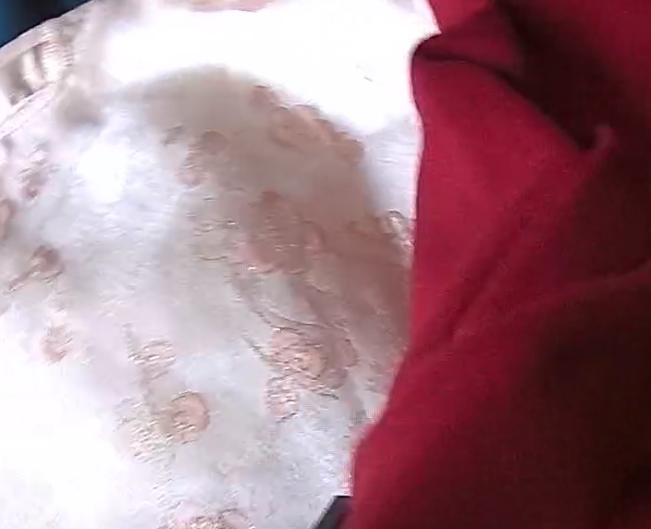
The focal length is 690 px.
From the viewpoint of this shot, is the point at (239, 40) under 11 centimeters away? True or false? false
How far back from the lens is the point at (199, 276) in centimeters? 18.0 centimeters
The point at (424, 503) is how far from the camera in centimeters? 9.6 centimeters
